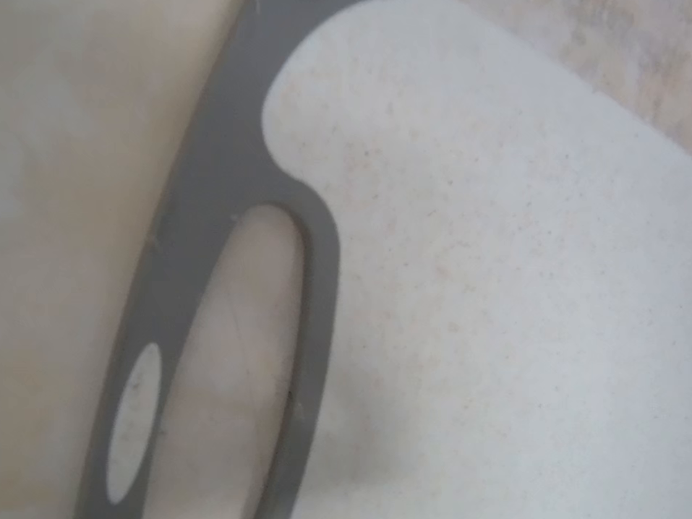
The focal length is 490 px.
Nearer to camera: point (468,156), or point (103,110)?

Point (103,110).

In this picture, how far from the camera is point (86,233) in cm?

About 8.0 cm.

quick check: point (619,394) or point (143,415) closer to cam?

Point (143,415).

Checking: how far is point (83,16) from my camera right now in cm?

About 8.1 cm.

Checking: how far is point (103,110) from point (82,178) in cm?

About 1.2 cm.

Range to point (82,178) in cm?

About 8.0 cm.

